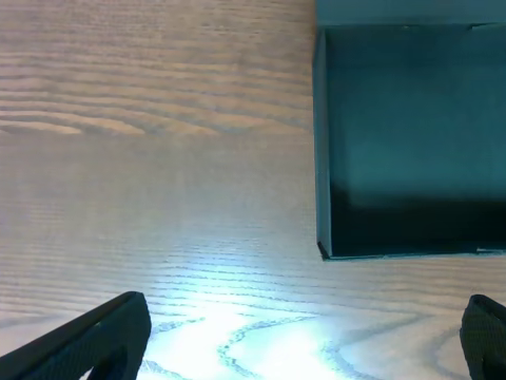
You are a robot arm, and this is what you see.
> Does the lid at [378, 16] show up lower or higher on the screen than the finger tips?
Higher.
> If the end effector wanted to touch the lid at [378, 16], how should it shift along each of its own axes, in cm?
5.9 cm to the right, 7.7 cm up and 22.6 cm forward.
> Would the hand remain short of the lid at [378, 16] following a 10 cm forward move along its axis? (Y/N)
Y.
